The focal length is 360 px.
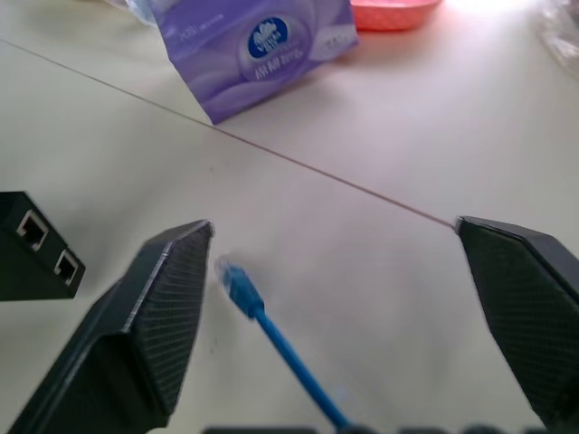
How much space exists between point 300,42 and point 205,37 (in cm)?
6.5

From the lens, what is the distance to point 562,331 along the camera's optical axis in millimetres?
62

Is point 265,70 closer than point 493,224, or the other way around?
point 493,224

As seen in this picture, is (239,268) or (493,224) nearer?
(493,224)

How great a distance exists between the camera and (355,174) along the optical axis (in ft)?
0.71

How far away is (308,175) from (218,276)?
84 mm

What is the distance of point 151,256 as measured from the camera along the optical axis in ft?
0.24

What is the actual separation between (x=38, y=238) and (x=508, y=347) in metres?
0.18

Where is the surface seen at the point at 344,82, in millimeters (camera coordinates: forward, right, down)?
(275, 46, -103)

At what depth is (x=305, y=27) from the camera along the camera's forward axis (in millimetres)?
235

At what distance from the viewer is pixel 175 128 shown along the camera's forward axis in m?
0.26

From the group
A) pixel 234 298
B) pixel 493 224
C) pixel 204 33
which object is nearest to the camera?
pixel 493 224

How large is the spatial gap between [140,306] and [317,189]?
6.30 inches

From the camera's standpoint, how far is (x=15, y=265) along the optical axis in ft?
0.51

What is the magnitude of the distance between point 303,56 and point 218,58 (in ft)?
0.20

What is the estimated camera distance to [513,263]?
2.98 inches

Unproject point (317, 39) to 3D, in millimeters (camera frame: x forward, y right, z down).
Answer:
(245, 23, -122)

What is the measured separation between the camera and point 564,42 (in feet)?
0.90

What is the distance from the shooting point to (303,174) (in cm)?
22.0

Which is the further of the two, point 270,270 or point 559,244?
point 270,270

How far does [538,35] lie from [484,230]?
30.7 centimetres

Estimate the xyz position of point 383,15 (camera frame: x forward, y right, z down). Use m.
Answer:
(0.298, 0.083, -0.169)

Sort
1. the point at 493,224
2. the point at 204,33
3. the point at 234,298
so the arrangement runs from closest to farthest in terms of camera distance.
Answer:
1. the point at 493,224
2. the point at 234,298
3. the point at 204,33
